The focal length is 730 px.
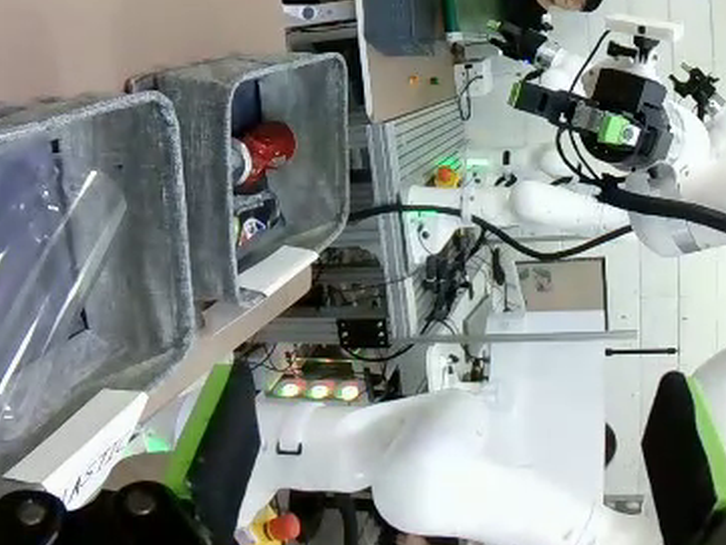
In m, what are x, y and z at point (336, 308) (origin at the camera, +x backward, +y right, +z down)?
(-2.213, -0.080, 0.111)

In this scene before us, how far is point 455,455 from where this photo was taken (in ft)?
2.66

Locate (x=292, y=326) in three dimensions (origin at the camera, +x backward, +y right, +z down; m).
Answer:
(-2.173, -0.211, 0.163)

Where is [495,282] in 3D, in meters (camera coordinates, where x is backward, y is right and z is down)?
(-2.472, 0.453, 0.037)

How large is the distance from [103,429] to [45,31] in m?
0.31

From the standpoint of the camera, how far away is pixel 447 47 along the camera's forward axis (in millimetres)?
2253

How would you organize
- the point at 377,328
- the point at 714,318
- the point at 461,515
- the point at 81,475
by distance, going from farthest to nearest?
the point at 714,318
the point at 377,328
the point at 461,515
the point at 81,475

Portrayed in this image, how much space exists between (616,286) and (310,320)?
5.358 feet

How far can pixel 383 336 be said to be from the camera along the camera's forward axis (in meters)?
2.15

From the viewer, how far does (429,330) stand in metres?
2.15

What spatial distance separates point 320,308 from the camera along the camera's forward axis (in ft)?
7.42

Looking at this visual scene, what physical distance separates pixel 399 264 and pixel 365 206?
0.609 feet

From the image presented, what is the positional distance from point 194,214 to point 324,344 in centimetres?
160.1

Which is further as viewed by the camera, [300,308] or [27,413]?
[300,308]

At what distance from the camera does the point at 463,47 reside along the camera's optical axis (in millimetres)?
2325

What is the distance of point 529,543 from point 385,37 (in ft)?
4.44

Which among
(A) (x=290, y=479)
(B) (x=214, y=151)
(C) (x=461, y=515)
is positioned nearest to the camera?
(B) (x=214, y=151)

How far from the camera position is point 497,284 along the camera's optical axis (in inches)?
97.33

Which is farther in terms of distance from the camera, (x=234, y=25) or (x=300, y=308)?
(x=300, y=308)

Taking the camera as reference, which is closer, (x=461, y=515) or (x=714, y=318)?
(x=461, y=515)

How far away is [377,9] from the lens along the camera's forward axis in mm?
1749

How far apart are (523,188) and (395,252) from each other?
1.303 feet

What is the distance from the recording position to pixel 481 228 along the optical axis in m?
2.25
